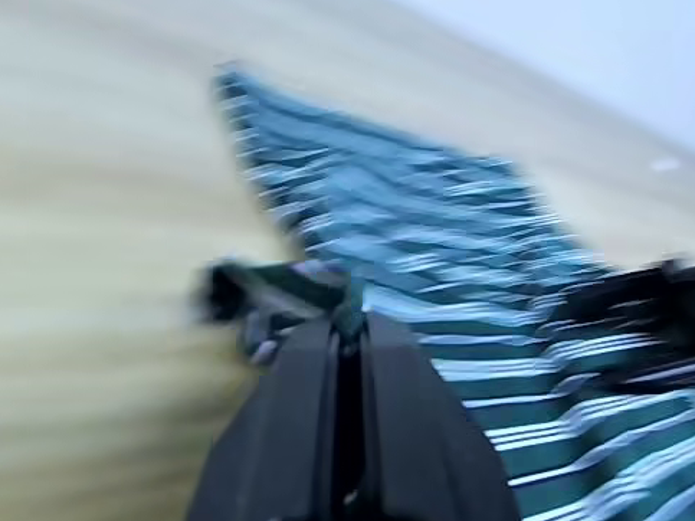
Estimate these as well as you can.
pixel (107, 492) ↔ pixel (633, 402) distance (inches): 10.7
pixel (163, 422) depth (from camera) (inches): 5.2
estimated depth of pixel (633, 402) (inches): 10.0
